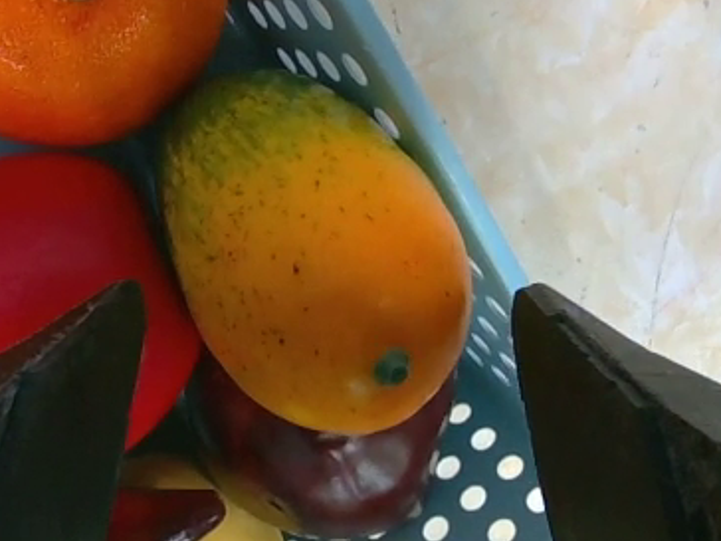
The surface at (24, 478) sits 9.3 cm from the camera.
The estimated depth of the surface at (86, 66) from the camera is 15.8 cm.
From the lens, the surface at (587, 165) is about 28.3 cm away.
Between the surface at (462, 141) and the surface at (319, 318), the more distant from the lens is the surface at (462, 141).
